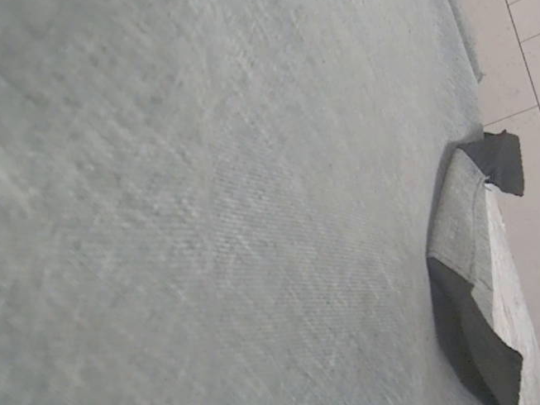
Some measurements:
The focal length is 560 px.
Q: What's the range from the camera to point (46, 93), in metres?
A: Roughly 0.074 m from the viewpoint.
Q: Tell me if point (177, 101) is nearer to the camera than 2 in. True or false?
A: false
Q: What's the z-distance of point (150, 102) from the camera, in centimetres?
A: Somewhere near 9.3 cm.
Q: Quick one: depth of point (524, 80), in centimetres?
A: It's roughly 57.1 cm from the lens.
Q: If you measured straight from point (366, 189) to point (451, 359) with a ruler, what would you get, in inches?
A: Looks like 3.6 in.
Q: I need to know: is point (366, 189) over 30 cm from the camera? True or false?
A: false
